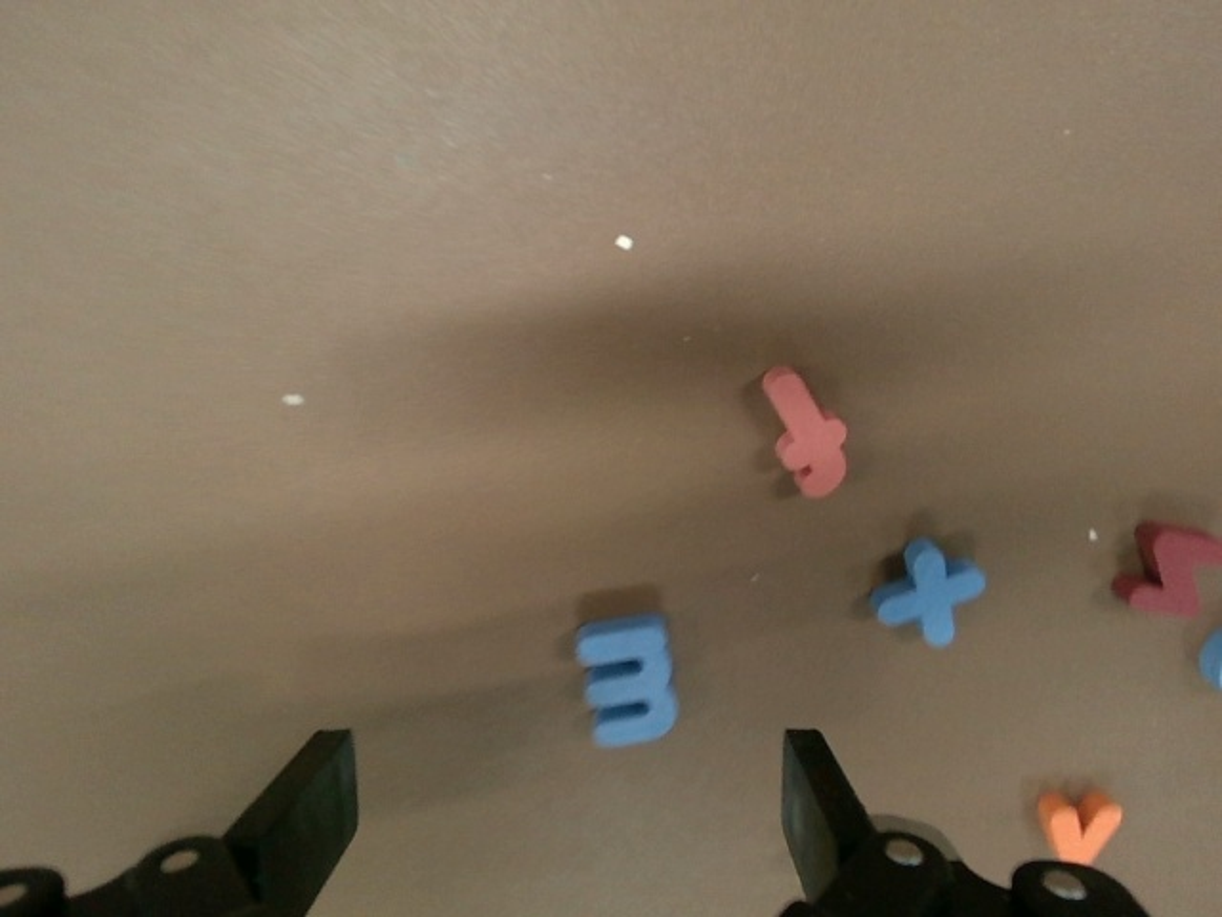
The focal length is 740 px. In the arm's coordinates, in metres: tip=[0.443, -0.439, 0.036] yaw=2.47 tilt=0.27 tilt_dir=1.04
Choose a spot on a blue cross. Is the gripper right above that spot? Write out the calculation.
Blue cross: pixel (930, 591)
Where the gripper would land: (573, 635)
Error right in the image ≈ 0.100 m
Error up in the image ≈ 0.009 m
Image right, in the arm's axes = (cos(yaw), sin(yaw)) = (cos(2.47), sin(2.47)) = (-0.783, 0.622)
Image up, in the arm's axes = (-sin(yaw), cos(yaw)) = (-0.622, -0.783)
Move = error right × image right + error up × image up = 0.100 × (-0.783, 0.622) + 0.009 × (-0.622, -0.783) = (-0.084, 0.055) m
New position = tip + move = (0.443, -0.439) + (-0.084, 0.055) = (0.359, -0.384) m
Distance to move = √((-0.084)² + 0.055²) = 0.100 m
Lined up (within 0.02 m)? 0.100 ≥ 0.02, so no
